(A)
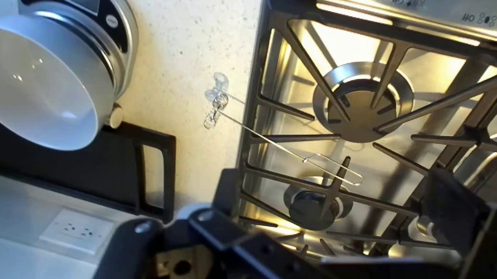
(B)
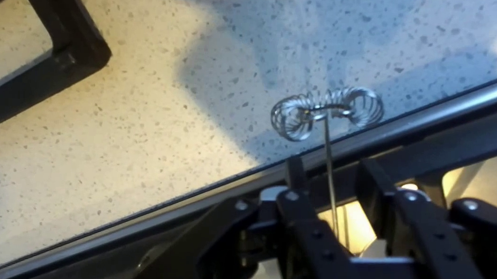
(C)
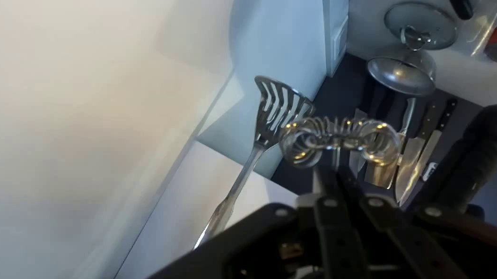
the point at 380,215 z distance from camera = 4.3 in
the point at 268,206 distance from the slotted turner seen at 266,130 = 12.9 in
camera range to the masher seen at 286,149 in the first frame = 21.1 in
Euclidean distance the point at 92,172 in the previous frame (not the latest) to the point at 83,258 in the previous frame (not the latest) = 2.5 in
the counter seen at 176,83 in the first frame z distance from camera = 19.8 in
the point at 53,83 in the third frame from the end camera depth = 20.4 in
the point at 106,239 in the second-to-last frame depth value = 10.4 in
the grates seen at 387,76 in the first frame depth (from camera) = 14.8 in
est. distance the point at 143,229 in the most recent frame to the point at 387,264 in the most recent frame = 18.1 in
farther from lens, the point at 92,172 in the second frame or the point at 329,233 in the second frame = The point at 92,172 in the second frame
